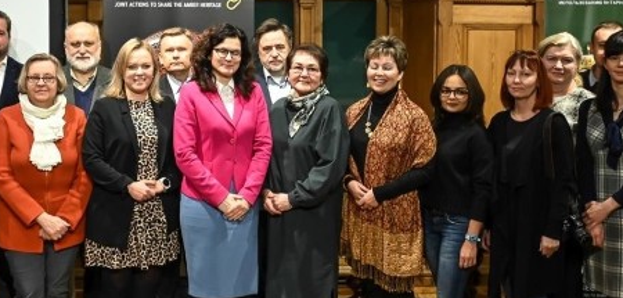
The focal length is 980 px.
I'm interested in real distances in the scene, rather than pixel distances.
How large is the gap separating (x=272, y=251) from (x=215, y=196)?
32 centimetres

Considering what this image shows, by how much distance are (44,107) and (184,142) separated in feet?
1.72

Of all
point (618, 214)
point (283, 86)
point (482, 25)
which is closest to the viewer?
point (618, 214)

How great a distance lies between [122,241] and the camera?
358 centimetres

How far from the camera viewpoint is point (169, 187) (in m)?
3.64

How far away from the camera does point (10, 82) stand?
4.03 m

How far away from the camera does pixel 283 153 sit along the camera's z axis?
3.55 m

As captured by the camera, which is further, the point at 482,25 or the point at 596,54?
the point at 482,25

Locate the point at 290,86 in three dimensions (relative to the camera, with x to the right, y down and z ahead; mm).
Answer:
(-89, -253, 3990)

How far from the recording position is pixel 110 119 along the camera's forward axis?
3.55 meters

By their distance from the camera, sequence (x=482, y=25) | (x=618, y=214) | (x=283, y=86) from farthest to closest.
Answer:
(x=482, y=25) > (x=283, y=86) > (x=618, y=214)

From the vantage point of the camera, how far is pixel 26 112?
11.3 ft

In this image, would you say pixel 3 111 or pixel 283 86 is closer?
pixel 3 111

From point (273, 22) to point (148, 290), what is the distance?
1218mm

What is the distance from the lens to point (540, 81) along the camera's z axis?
136 inches

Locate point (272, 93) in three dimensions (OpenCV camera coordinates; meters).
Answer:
(-0.17, -0.24, 4.18)

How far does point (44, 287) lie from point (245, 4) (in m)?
2.03

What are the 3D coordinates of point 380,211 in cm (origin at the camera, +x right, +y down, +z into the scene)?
(25, 23, 358)

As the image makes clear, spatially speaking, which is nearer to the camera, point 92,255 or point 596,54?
point 92,255

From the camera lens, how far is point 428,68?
7218 mm

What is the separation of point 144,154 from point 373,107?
863mm

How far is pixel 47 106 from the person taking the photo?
137 inches

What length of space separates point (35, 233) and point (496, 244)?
166 cm
